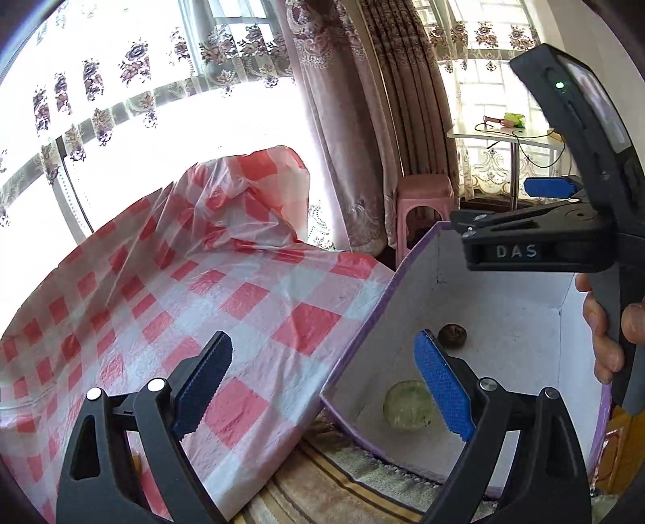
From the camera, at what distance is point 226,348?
10.1 cm

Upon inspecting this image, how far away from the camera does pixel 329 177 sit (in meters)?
1.080

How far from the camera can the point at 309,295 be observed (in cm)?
29.2

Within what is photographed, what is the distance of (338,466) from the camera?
0.148 metres

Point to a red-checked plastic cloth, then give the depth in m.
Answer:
(202,290), 0.365 m

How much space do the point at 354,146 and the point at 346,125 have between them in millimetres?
97

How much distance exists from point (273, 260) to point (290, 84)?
0.951 meters

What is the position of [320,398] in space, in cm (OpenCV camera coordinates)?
(-0.3, 10.1, 17.4)

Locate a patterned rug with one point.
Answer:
(343, 484)

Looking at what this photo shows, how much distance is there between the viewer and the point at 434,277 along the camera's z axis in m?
0.381

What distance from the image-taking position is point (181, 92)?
58.0 cm

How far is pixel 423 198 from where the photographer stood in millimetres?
1040

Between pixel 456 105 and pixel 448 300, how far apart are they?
147.3cm

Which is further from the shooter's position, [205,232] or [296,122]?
[296,122]

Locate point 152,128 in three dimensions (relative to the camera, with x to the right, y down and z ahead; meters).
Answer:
(-0.516, -0.421, 0.529)

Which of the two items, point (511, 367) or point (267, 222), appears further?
point (267, 222)

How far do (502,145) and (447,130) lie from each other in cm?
48.0

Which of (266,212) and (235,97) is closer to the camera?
(266,212)

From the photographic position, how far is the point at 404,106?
1185 mm
